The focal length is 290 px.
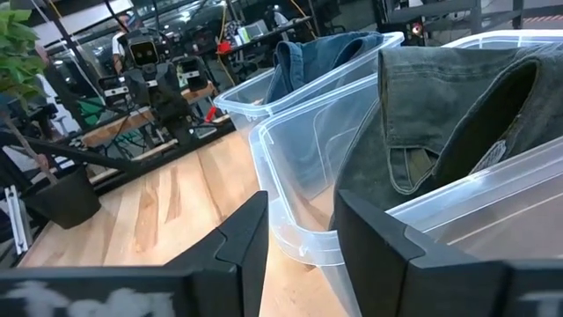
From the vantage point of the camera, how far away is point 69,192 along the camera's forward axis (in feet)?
1.835

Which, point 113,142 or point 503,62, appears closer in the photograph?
point 503,62

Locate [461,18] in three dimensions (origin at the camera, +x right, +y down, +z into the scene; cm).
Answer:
(206.5, -158.6, 323.5)

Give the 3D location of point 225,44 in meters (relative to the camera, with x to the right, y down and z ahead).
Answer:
(-0.843, -1.738, 4.412)

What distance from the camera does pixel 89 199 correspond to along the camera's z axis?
59.4 centimetres

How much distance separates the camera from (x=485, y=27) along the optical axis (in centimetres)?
330.5

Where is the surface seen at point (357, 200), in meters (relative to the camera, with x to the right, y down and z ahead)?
(0.026, 0.014, 0.096)

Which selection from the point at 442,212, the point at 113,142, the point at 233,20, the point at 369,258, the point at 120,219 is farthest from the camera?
the point at 233,20

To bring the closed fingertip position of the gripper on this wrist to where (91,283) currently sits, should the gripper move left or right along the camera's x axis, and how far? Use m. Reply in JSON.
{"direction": "left", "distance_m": 0.032}

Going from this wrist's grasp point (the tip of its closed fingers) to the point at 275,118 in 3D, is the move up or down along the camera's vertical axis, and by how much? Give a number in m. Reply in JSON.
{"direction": "up", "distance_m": 0.054}

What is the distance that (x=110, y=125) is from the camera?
5.073 ft

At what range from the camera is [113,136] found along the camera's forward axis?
5.041ft

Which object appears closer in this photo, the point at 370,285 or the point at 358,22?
the point at 370,285

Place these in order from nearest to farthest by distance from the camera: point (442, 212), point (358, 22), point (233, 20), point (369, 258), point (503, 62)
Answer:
point (369, 258) < point (442, 212) < point (503, 62) < point (358, 22) < point (233, 20)

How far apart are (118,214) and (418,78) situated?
568 millimetres

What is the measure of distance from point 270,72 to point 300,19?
3940 mm

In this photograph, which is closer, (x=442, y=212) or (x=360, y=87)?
(x=442, y=212)

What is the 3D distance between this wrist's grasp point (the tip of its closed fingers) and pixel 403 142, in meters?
0.169

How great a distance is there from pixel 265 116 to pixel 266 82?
18.5 centimetres

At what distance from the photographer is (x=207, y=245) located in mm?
65

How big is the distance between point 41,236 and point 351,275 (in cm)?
73.1

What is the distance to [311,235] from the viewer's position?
0.410 feet

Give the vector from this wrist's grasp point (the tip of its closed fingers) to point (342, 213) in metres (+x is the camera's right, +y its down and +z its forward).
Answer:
(0.010, 0.000, -0.012)

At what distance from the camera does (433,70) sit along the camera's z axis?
247 mm

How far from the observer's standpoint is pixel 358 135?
0.892 feet

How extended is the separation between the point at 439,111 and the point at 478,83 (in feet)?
0.146
